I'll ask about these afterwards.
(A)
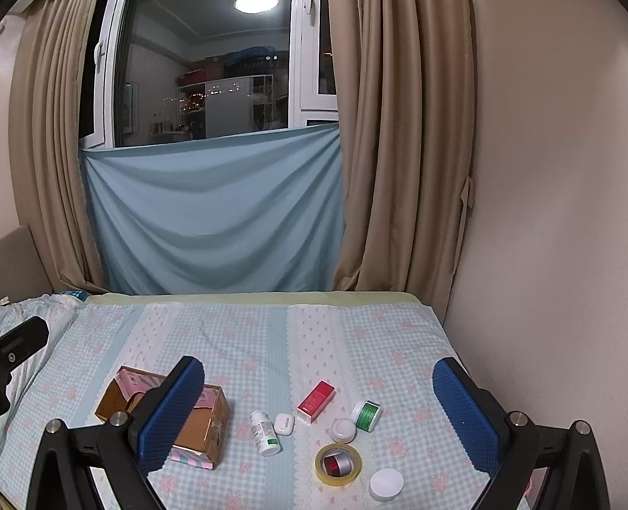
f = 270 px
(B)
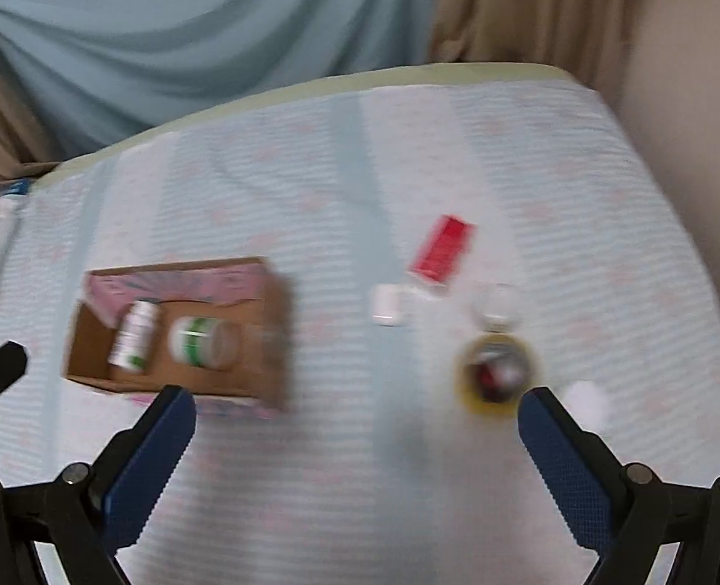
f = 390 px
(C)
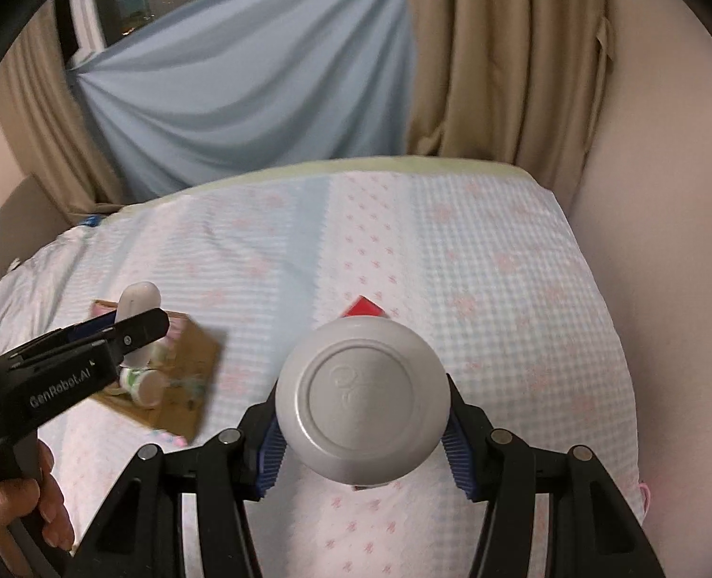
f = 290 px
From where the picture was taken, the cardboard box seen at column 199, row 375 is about 0.372 meters away.
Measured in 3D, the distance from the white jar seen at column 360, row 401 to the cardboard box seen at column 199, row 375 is 0.388 meters.
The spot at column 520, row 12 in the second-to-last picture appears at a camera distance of 0.617 meters.
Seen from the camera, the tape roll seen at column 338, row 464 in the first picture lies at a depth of 0.416 meters.
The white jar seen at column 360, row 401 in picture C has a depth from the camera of 0.076 meters.
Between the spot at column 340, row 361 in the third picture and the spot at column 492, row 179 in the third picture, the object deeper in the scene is the spot at column 492, row 179 in the third picture.
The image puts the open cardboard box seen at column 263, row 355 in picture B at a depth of 0.408 meters.
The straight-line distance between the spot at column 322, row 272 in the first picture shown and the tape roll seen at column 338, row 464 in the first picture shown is 0.907 meters.
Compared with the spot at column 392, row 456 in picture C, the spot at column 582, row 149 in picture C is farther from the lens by 0.437 meters.
